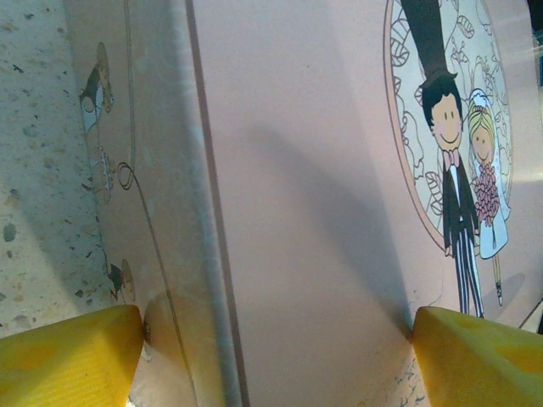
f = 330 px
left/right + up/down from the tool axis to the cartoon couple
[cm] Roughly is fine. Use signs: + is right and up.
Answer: 7, 1
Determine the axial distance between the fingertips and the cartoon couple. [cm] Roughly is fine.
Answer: 4
